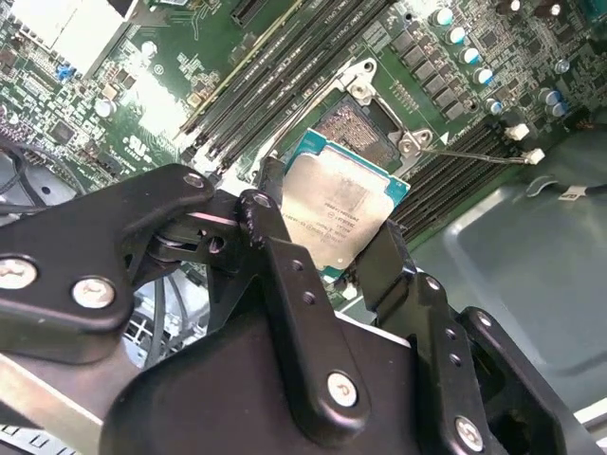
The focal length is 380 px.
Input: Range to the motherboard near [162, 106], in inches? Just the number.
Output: 8.9
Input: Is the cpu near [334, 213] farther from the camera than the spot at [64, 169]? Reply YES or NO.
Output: NO.
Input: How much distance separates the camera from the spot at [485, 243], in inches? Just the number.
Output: 9.3
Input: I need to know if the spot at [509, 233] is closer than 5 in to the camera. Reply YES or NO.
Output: NO.
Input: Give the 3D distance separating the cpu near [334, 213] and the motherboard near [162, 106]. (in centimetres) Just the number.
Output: 14.5
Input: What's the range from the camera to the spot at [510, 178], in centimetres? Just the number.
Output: 25.0
